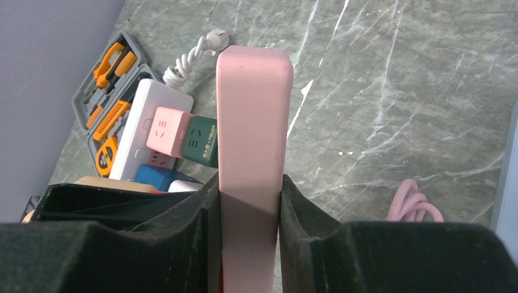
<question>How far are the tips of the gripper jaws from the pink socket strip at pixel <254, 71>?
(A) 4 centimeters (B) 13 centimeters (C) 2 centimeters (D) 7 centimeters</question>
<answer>D</answer>
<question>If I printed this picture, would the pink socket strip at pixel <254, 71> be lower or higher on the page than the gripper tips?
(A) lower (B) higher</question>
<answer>B</answer>
